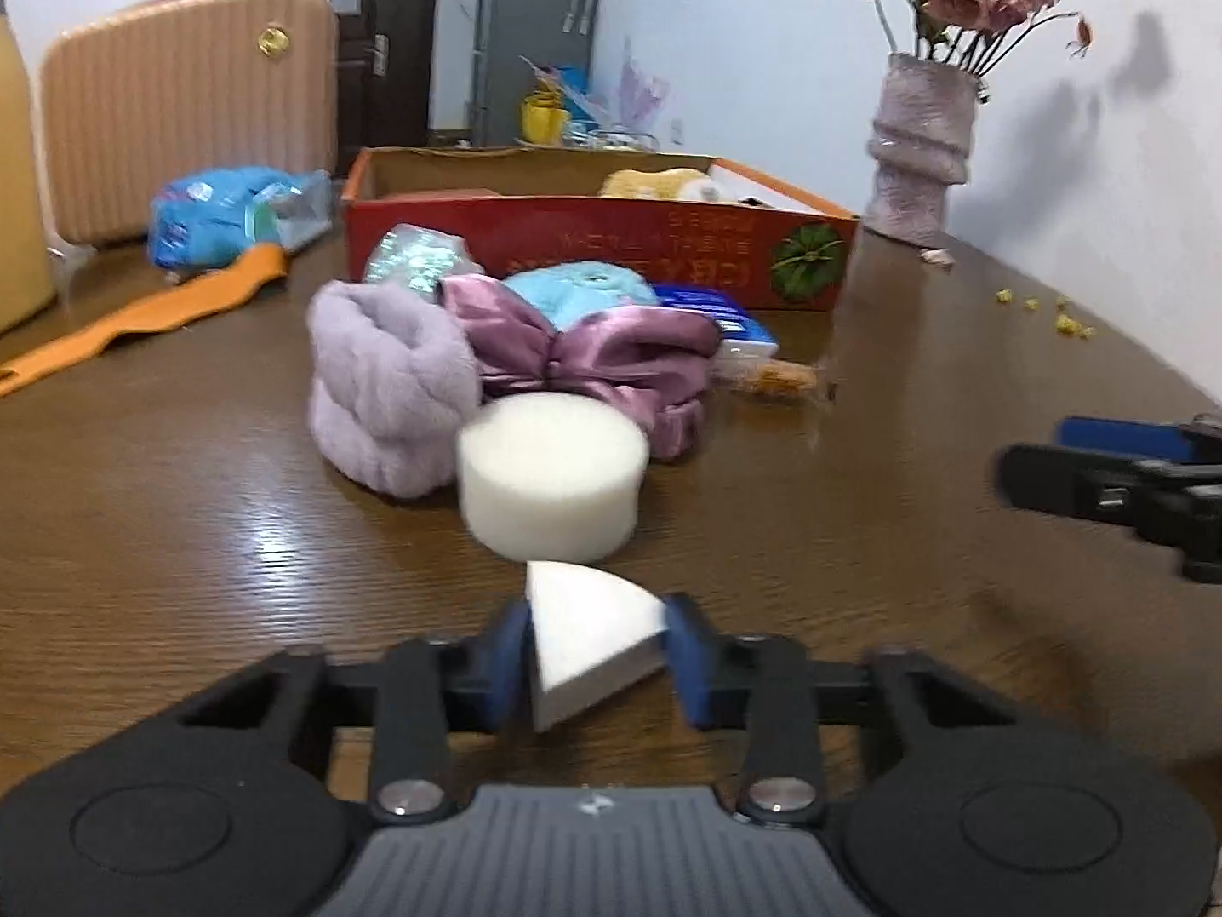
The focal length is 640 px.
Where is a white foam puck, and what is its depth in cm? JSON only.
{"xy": [551, 468], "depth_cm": 18.7}
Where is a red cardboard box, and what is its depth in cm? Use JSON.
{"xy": [523, 207], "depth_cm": 31.6}
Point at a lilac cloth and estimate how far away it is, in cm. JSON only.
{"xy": [396, 376], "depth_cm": 18.6}
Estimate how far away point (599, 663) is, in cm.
14.2
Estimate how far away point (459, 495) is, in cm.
22.0
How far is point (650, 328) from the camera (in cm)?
23.4
